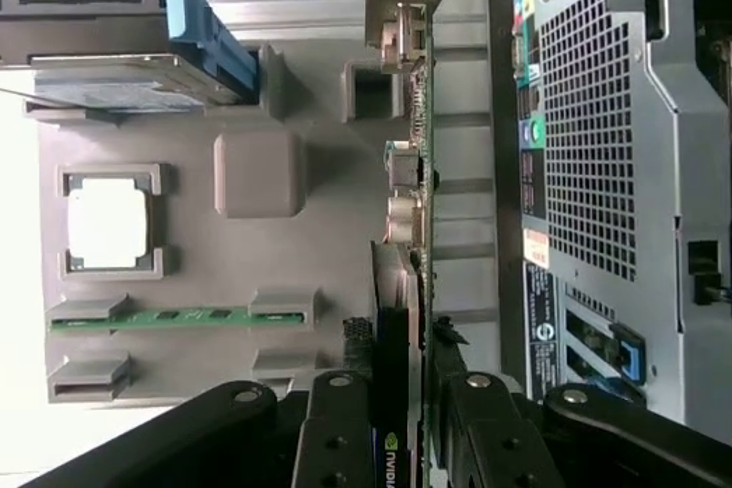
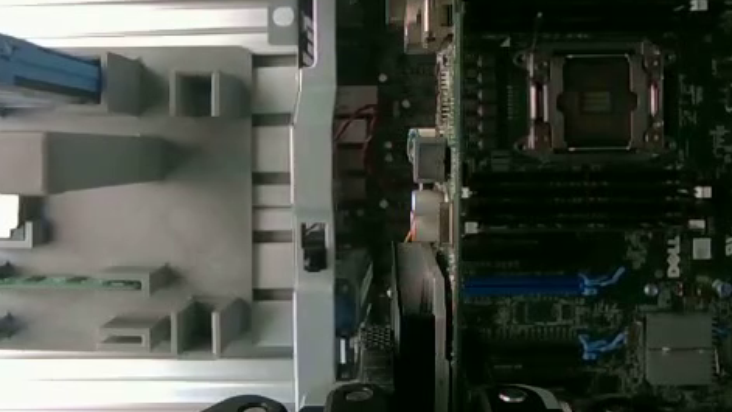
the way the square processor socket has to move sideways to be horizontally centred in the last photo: left.
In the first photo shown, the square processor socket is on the left.
